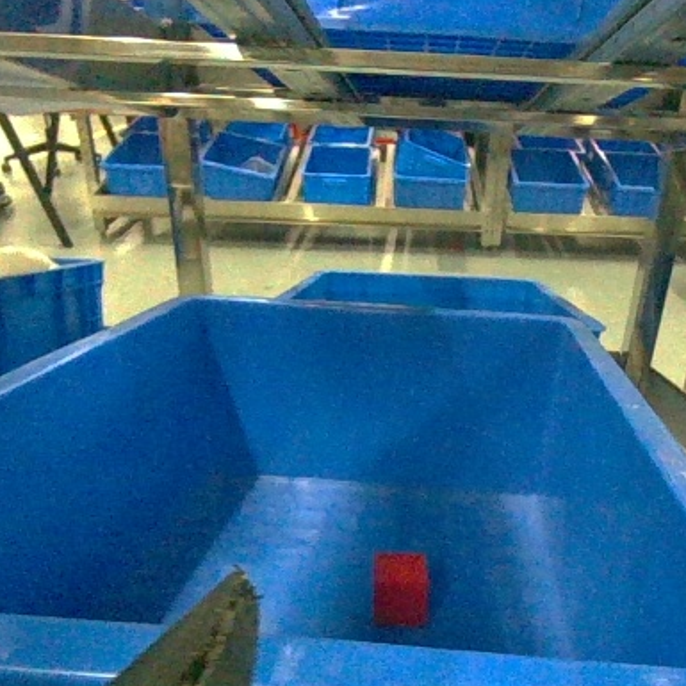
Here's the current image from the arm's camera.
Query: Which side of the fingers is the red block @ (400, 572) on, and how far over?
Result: left 2.9 centimetres
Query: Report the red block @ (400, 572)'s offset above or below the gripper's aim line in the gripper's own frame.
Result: down 24.3 centimetres
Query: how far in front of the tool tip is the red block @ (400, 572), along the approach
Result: 28.5 centimetres
